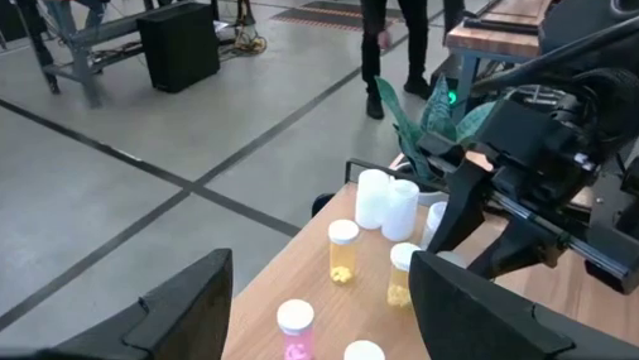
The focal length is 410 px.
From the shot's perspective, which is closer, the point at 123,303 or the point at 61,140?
the point at 123,303

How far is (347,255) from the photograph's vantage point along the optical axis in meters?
0.377

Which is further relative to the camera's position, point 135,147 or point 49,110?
point 49,110

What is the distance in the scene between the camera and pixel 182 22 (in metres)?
3.201

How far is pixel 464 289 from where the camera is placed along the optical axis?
0.268ft

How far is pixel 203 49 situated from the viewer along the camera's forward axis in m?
3.477

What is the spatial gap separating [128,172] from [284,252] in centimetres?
225.5

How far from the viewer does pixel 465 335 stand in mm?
80

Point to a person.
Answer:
[417,24]

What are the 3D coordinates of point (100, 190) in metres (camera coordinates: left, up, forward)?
(1.246, -0.056, 2.238)

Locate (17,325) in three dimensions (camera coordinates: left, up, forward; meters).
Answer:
(1.184, -0.567, 1.486)

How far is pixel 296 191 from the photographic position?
222.9 centimetres

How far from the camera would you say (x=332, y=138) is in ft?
8.891

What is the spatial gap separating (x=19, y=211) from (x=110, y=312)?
100.1 cm

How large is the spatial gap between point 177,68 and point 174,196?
1.530m

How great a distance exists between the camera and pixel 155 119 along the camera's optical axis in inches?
116.65

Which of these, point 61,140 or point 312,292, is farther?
point 61,140

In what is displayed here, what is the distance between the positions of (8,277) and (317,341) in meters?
1.950
